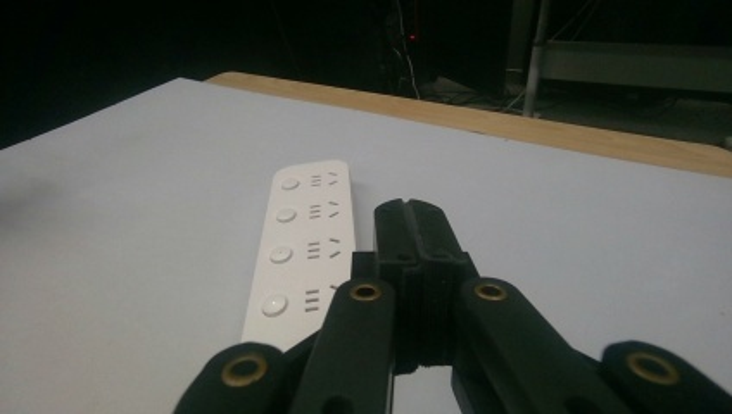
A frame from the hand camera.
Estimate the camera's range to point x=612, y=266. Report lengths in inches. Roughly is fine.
10 inches
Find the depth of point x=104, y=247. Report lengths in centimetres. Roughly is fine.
33 centimetres
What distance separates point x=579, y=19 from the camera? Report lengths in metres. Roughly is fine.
1.71 metres
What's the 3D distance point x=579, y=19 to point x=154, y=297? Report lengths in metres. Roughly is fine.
2.05 metres
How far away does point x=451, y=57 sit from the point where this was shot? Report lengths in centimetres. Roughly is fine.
201 centimetres
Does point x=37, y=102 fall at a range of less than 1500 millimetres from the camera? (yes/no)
yes
